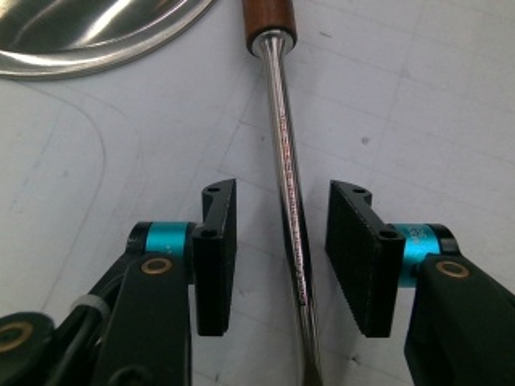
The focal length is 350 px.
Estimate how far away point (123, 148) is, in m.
0.118
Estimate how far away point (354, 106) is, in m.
0.122
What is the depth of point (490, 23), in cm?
13.1
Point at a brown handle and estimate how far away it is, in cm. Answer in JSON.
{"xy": [276, 20], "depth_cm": 10.9}
